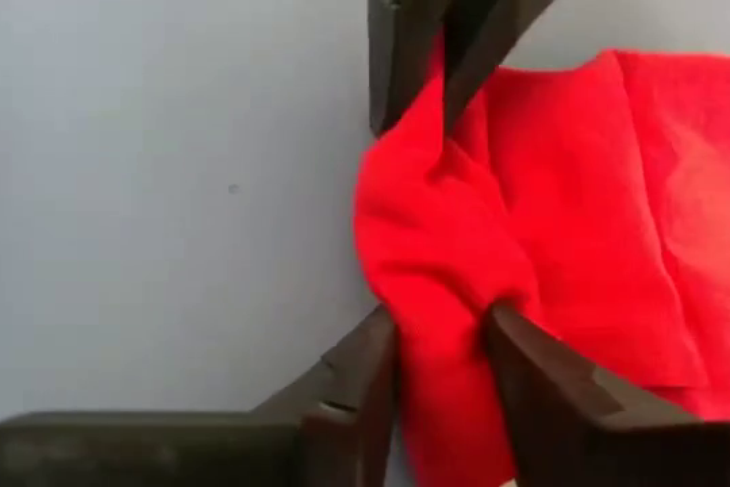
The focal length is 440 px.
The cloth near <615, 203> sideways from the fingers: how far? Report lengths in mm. 48 right
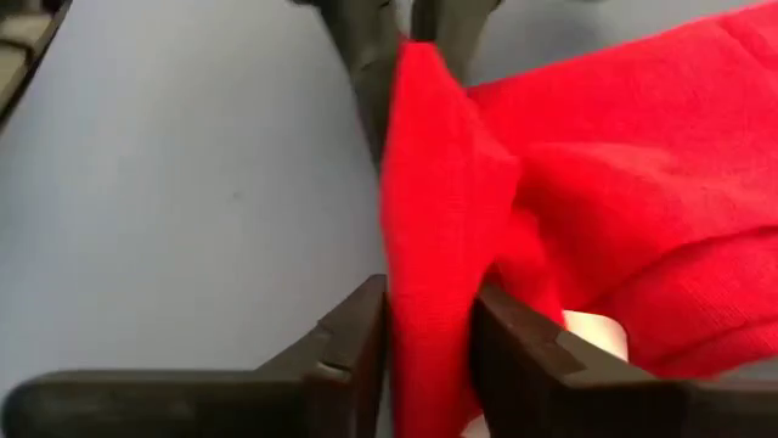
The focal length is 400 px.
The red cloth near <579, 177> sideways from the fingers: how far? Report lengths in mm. 40 right
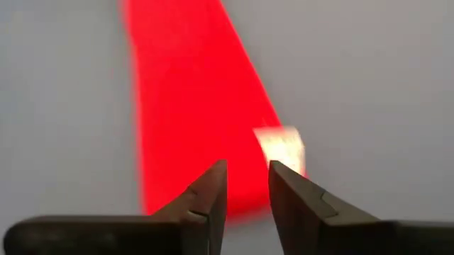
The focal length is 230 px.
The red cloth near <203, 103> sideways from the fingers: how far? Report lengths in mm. 34 left
